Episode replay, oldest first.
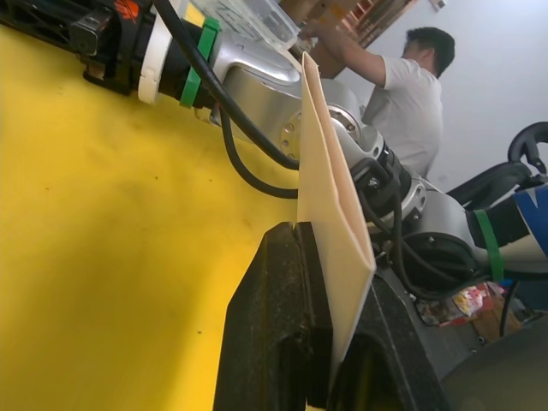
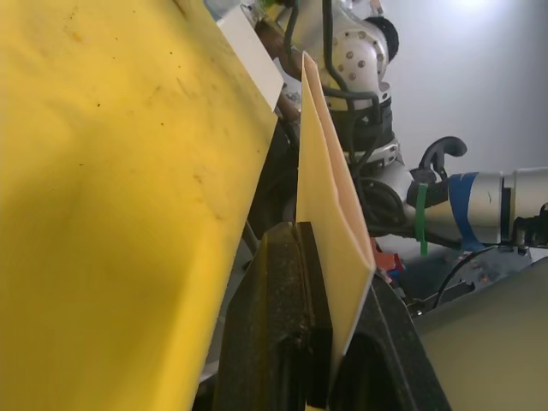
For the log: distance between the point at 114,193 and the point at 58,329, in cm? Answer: Around 6.6 cm, point to point.
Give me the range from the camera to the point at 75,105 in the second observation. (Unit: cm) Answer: I'd estimate 15.9 cm.
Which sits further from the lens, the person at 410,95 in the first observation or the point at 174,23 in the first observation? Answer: the person at 410,95 in the first observation
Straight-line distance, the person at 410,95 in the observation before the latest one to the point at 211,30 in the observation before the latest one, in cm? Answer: Best guess: 112.6 cm.
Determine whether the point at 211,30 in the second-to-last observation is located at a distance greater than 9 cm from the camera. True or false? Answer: True.
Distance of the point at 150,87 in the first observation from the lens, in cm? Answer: Approximately 20.3 cm.
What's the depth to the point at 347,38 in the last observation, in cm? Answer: I'd say 31.6 cm.
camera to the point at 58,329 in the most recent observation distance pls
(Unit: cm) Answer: Estimated at 11.3 cm.
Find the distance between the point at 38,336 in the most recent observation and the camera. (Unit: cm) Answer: It's about 10.7 cm away.
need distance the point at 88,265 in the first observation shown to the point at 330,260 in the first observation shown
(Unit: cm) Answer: That's roughly 13.2 cm.
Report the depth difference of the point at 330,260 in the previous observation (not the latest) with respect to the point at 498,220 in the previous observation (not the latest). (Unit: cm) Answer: That's about -21.7 cm.
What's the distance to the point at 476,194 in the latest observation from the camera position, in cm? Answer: Looks like 31.3 cm.
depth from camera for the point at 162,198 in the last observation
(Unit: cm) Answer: The point at 162,198 in the last observation sits about 18.7 cm away.
